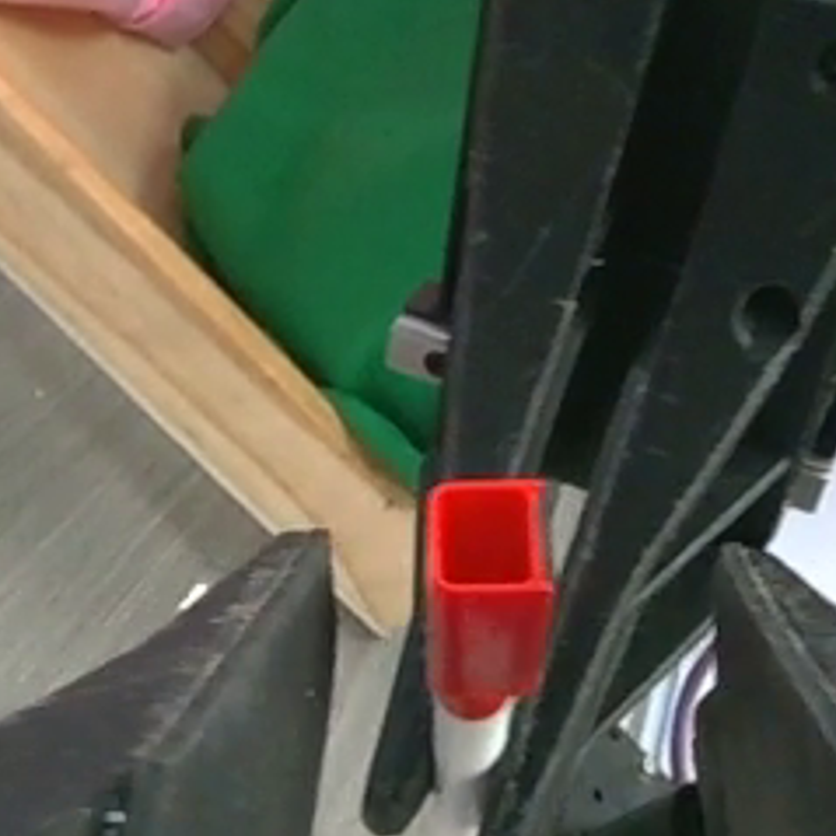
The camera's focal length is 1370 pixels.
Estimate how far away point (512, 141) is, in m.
0.179
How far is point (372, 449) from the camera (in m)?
0.503
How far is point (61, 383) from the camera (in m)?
0.483
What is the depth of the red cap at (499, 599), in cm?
13.5
